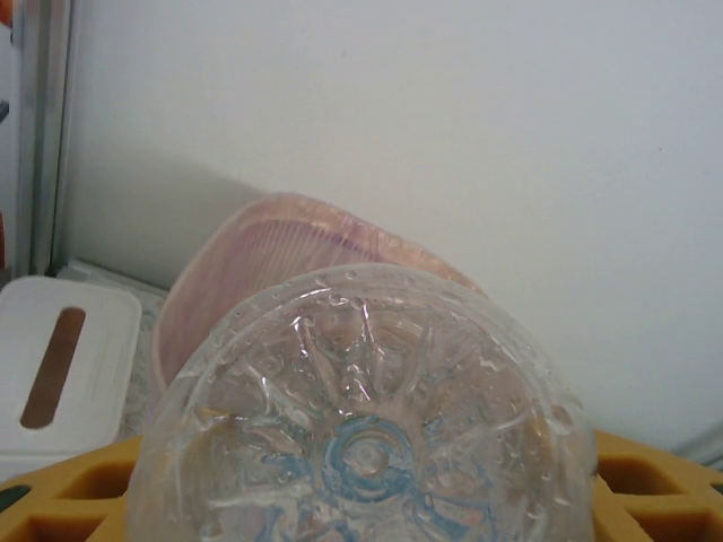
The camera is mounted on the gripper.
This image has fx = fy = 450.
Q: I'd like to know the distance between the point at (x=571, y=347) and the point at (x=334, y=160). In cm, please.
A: 50.2 cm.
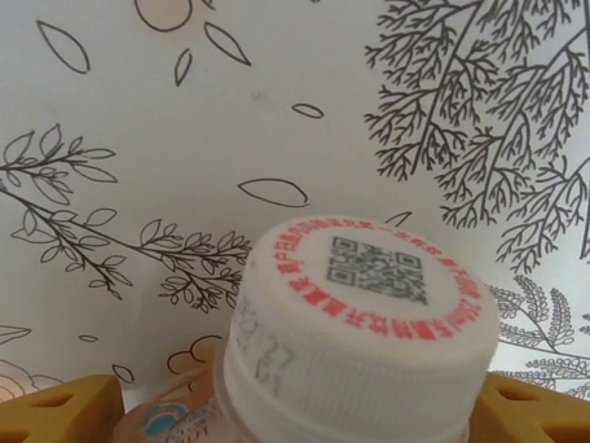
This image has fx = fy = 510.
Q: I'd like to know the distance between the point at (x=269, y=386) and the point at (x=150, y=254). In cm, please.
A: 3.5 cm.
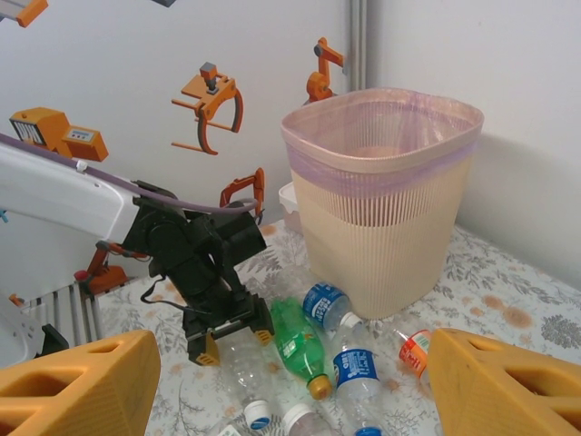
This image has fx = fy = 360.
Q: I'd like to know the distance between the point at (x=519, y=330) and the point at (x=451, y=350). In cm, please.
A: 57.4 cm.
